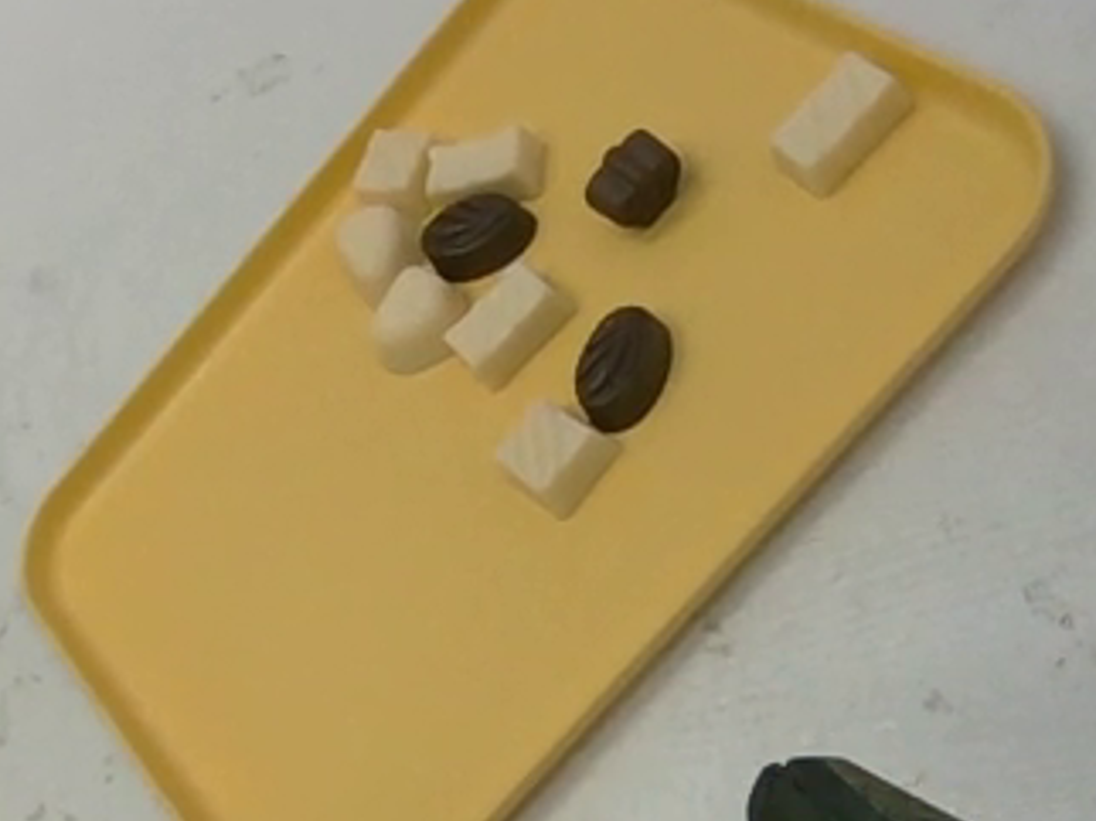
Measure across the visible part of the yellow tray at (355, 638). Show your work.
Actual size: about 30.9 cm
Opposite edges: (154, 781), (841, 15)
Apparent size = sqrt((841 - 154)^2 + (781 - 15)^2) = 1029 px
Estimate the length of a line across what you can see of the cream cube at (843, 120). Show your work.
Actual size: about 3.6 cm
Opposite edges: (792, 174), (888, 73)
Apparent size = sqrt((888 - 792)^2 + (174 - 73)^2) = 139 px
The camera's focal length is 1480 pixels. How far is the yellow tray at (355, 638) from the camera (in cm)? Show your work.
Depth = focal length * actual size / apparent size = 1480 * 30.9 / 1029 = 44.4 cm
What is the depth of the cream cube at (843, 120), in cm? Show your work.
Depth = focal length * actual size / apparent size = 1480 * 3.6 / 139 = 38.3 cm
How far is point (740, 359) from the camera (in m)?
0.410
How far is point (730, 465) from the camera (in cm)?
40.2
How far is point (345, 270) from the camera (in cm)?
49.5
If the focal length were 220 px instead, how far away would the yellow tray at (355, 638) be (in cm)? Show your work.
Depth = focal length * actual size / apparent size = 220 * 30.9 / 1029 = 6.6 cm
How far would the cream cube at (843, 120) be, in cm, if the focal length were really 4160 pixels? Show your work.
Depth = focal length * actual size / apparent size = 4160 * 3.6 / 139 = 107.7 cm
